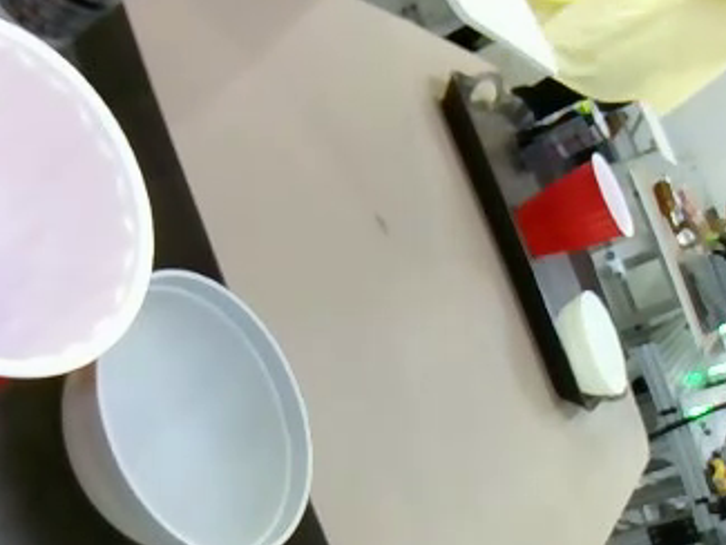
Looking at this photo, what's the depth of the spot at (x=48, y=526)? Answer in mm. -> 268 mm, roughly.
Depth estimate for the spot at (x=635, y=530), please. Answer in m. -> It's about 2.630 m away.
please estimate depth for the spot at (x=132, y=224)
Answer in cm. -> That's 20.1 cm.
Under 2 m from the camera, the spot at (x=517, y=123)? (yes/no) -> Yes
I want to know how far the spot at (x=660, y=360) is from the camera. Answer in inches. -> Estimated at 100.7 in.
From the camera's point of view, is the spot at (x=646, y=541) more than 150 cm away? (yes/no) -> Yes
